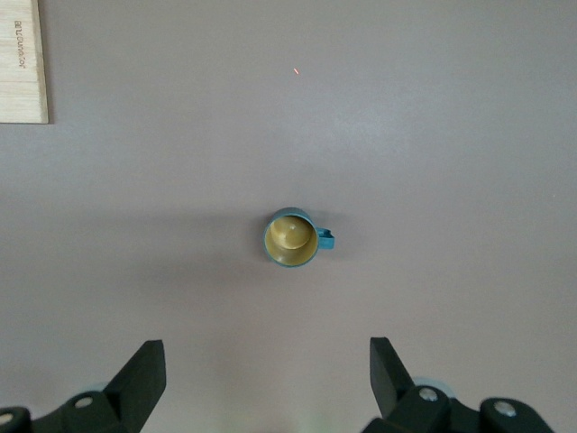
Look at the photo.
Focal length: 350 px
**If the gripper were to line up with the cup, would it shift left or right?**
right

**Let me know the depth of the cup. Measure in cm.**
60.3 cm

